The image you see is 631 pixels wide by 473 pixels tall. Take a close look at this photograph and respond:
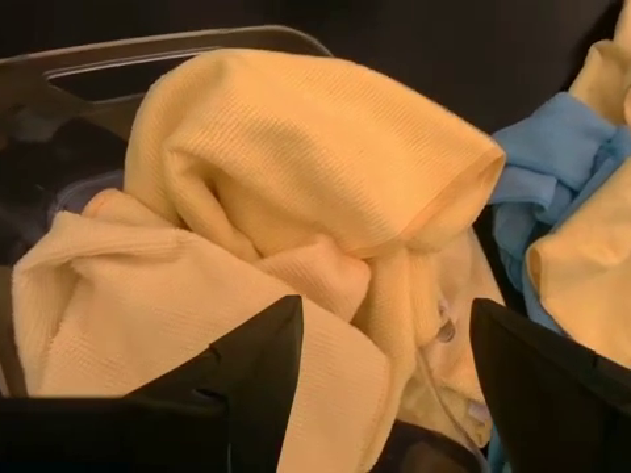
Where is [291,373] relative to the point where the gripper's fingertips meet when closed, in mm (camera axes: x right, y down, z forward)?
(-25, 10, -17)

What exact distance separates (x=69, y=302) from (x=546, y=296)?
0.29 meters

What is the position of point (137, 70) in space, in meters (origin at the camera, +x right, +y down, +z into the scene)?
(-0.119, -0.112, 0.295)

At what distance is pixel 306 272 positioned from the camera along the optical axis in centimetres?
18.5

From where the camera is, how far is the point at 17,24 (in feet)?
0.93

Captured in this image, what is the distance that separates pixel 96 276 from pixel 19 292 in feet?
0.08

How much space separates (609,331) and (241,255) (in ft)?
0.95

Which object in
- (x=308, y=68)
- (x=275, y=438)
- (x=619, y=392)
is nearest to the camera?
(x=619, y=392)

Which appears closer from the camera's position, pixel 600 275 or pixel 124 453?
pixel 124 453

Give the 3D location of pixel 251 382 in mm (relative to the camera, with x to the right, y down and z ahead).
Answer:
(-10, 22, 66)

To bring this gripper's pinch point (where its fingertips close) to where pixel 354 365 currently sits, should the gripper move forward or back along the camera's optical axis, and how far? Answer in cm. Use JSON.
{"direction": "forward", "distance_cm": 6.4}

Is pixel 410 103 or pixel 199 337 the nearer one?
pixel 199 337

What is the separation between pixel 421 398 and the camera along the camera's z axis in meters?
0.27

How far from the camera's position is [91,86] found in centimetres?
28.7

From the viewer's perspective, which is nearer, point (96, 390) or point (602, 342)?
point (96, 390)

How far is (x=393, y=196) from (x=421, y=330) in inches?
2.75

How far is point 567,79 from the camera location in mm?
376

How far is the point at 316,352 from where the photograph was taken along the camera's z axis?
0.17 m

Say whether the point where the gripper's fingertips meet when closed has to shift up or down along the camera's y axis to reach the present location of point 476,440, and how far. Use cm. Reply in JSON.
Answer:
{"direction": "down", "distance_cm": 12.3}

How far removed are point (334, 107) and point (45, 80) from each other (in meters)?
0.20

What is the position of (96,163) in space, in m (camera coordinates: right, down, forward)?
(-0.136, -0.046, 0.278)

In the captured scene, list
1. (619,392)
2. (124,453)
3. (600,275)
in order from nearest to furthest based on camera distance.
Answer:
1. (124,453)
2. (619,392)
3. (600,275)

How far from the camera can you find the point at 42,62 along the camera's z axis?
0.930 feet

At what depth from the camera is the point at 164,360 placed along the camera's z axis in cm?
15.7

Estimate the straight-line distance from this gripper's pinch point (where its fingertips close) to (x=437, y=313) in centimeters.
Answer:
12.2

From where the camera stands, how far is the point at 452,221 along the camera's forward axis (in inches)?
7.77

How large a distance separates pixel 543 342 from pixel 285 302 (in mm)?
54
